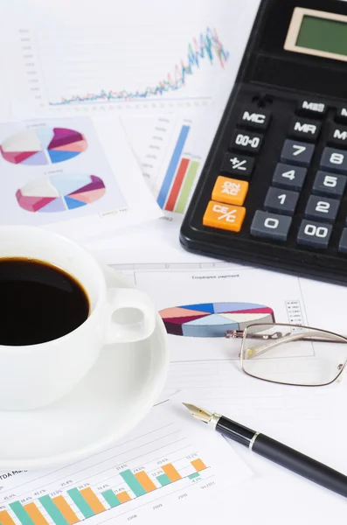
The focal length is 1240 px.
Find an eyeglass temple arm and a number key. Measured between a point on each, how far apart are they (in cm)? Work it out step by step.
Eyeglass temple arm: pixel (286, 340), depth ~ 58.7 cm
Number key: pixel (270, 226), depth ~ 61.5 cm
Gap across the image ~ 5.5 cm
Depth gap = 61.5 - 58.7 = 2.8 cm
Total distance = sqrt(gap across the image**2 + depth gap**2) = sqrt(5.5**2 + 2.8**2) = 6.2 cm
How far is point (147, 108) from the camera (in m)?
0.704
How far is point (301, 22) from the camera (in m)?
0.683
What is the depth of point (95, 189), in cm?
65.0
